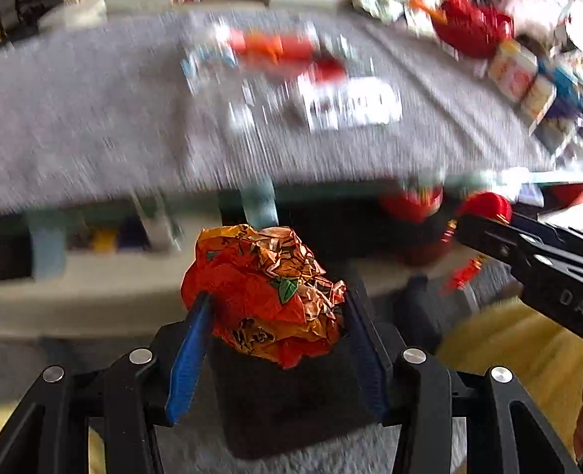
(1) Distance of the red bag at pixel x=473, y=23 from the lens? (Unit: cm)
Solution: 43.6 cm
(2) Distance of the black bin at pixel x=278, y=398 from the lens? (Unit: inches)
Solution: 10.8 in
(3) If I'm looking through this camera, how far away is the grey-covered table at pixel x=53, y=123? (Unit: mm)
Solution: 206 mm
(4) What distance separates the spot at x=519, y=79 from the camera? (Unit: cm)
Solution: 40.4 cm
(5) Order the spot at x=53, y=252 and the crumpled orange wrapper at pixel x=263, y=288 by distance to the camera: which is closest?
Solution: the crumpled orange wrapper at pixel x=263, y=288
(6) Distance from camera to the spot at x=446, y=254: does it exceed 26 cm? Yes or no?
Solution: yes
